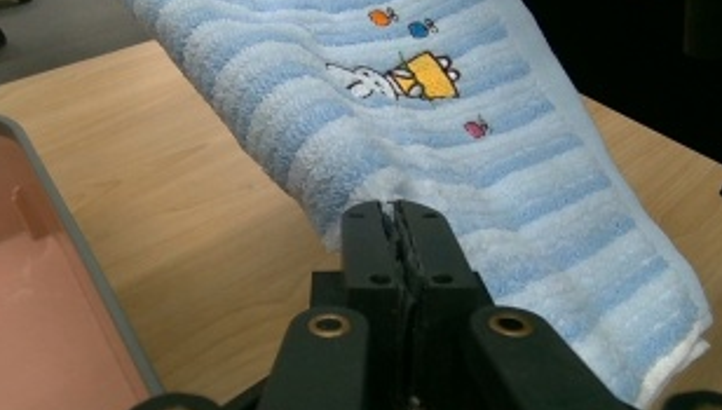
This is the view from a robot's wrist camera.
What's the depth to the spot at [109, 97] in centimetres? No need to be exact.
43 cm
How much greater is the camera distance to the spot at [45, 104] than to the spot at [26, 155] in centimetres? No need to be exact.
17 cm
In this picture, how far from the camera is the spot at [184, 294] in centimetres? No need to be exact.
30 cm
Find the depth of the spot at [59, 404]. Give it in centimetres. No need to be exact.
24 cm
Where along the depth axis is the spot at [446, 69], counting from the camera in centimetres? No need to be exact.
20 cm
